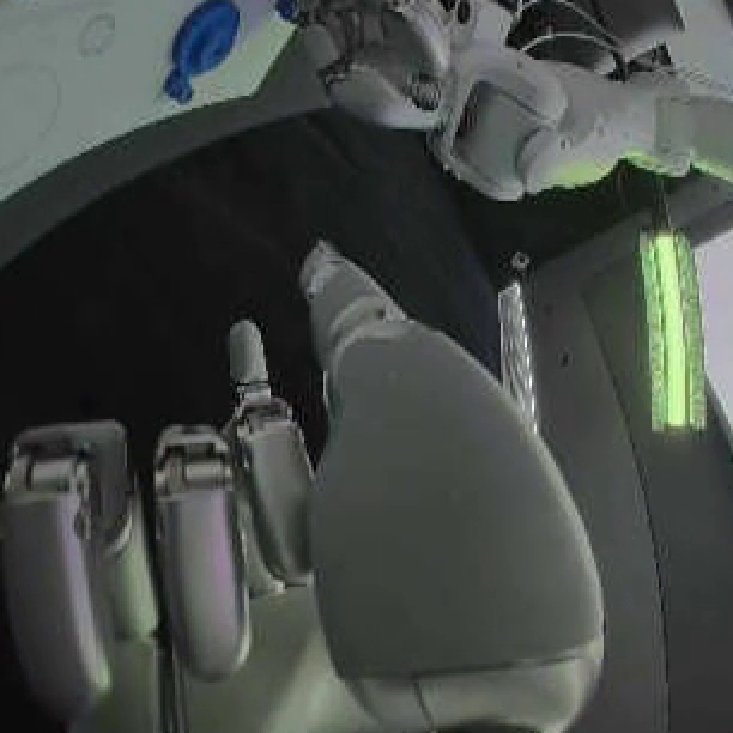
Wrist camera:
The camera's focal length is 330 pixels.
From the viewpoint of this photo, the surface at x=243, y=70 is 11.1 in away.
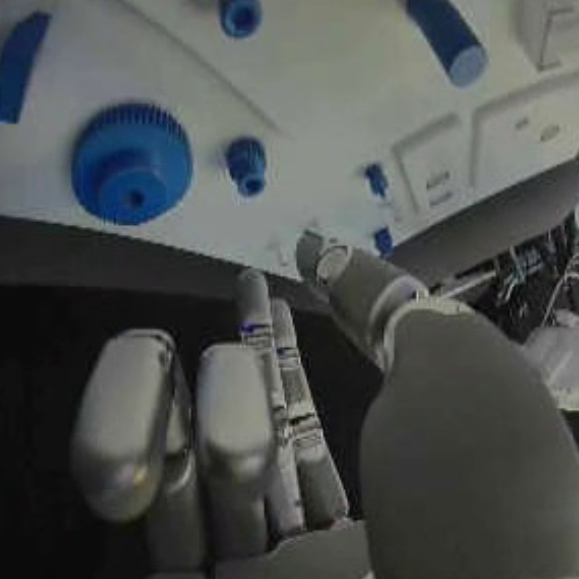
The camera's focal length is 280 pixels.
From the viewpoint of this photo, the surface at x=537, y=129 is 6.5 in away.
